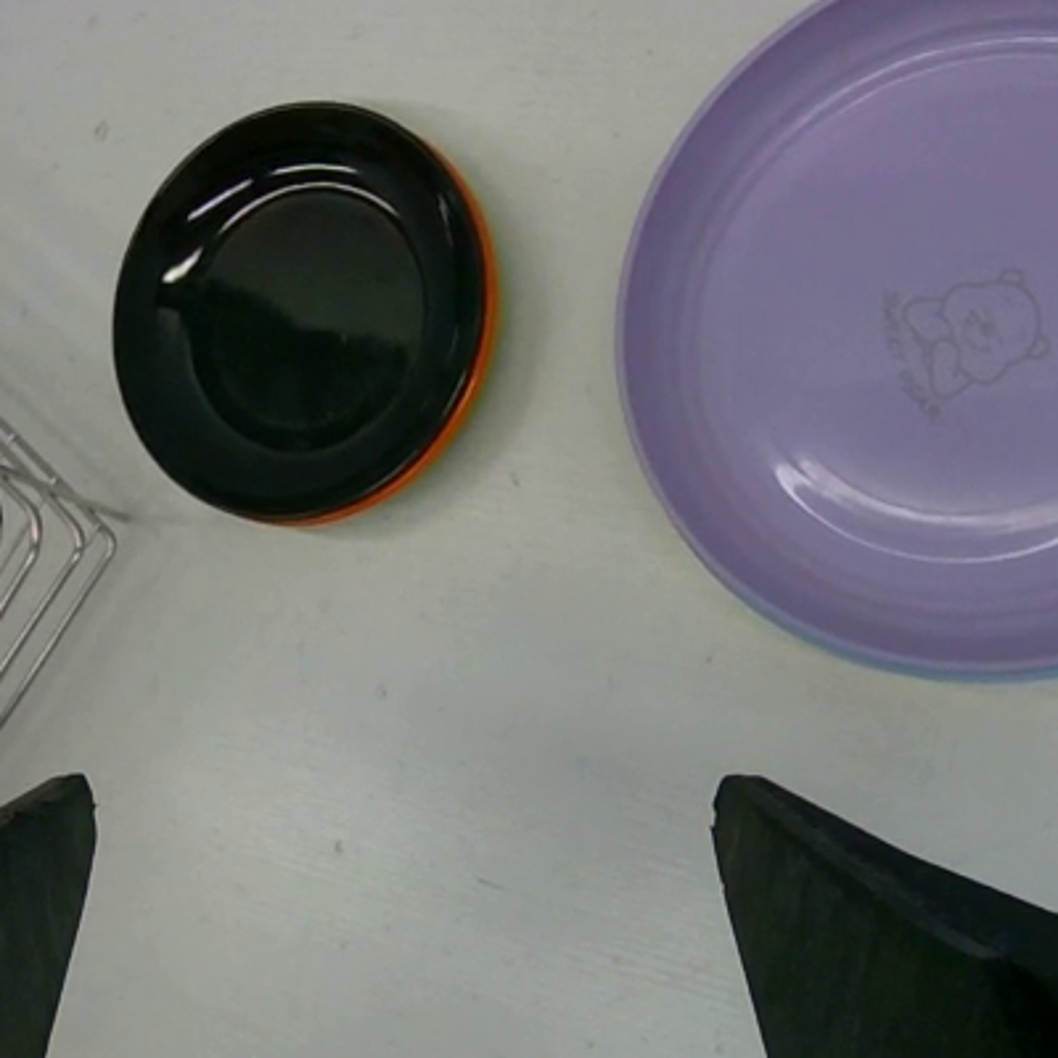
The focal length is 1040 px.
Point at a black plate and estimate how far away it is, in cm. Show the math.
Location: (302, 326)
Edges: (158, 459), (448, 169)
Span in pixels = √((448 - 158)² + (459 - 169)²) = 410 px
Real span ≈ 14.8 cm
Depth = focal length · real span / span in pixels = 1040 · 14.8 / 410 = 37.5 cm
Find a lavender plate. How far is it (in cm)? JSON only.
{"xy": [932, 339], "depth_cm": 30.9}
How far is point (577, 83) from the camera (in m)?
0.362
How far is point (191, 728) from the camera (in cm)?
42.9
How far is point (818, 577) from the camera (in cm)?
31.6
